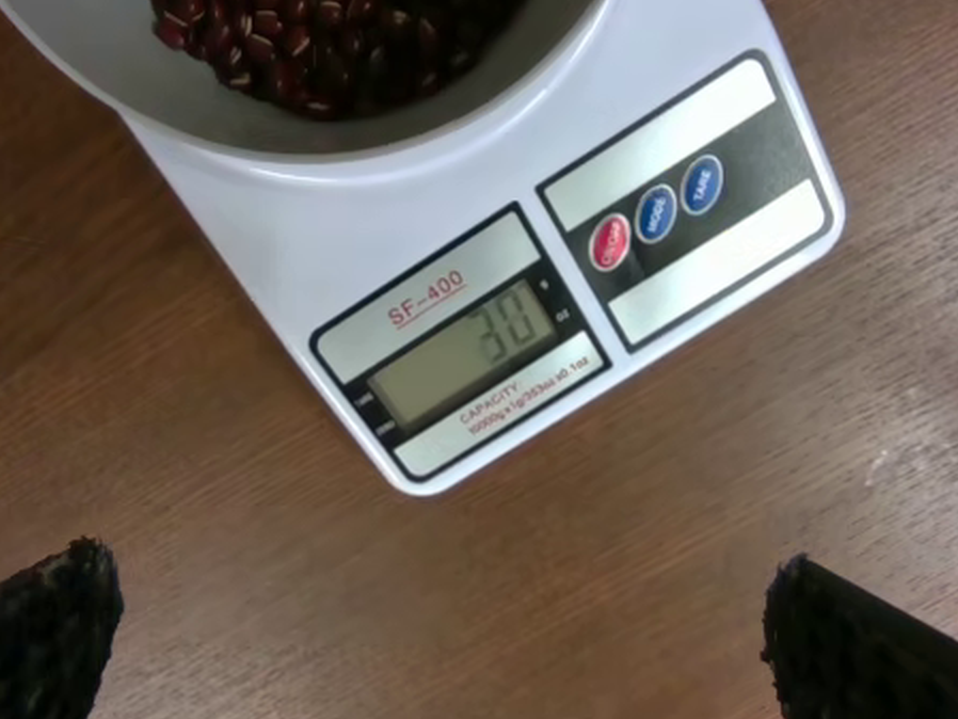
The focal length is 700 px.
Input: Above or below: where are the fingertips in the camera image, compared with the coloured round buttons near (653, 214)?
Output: Below.
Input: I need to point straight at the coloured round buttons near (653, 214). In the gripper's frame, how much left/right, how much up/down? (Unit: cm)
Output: Right by 5.5 centimeters, up by 2.2 centimeters.
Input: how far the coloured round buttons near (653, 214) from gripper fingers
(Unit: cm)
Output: Roughly 12.9 centimeters.
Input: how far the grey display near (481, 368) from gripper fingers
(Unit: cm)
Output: Roughly 10.6 centimeters.
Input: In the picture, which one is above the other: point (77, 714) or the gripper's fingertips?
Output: The gripper's fingertips.
